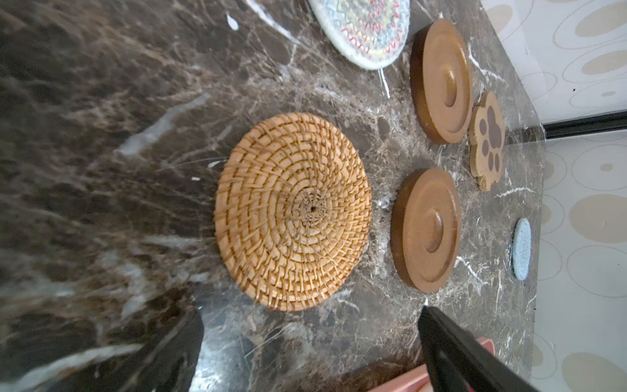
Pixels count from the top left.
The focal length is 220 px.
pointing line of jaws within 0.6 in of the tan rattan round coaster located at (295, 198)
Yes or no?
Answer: No
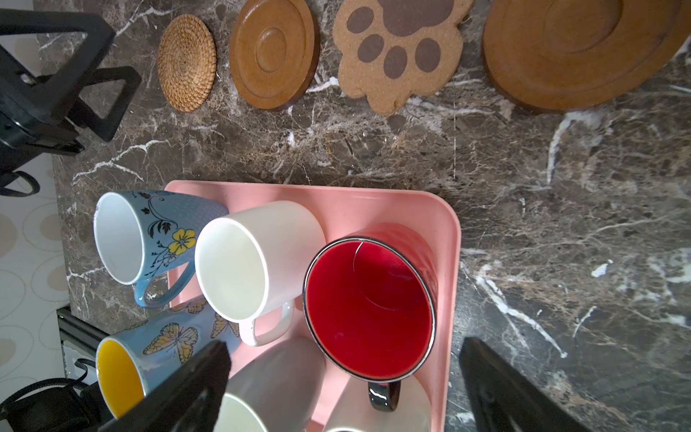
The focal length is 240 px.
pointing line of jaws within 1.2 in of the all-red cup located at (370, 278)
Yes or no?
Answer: No
